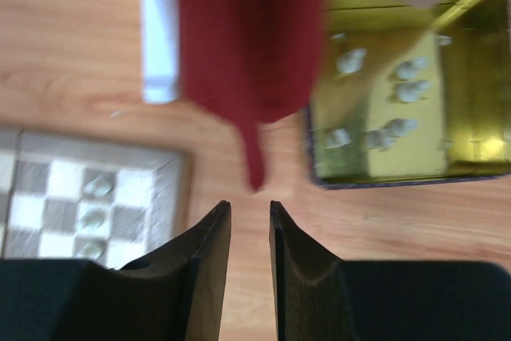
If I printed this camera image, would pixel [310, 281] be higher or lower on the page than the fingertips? Lower
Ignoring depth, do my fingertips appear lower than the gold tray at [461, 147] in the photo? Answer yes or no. Yes
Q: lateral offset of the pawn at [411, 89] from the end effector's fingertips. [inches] Right 5.7 inches
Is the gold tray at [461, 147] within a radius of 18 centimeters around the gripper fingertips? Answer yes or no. No
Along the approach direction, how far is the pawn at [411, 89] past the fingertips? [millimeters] 160 millimeters
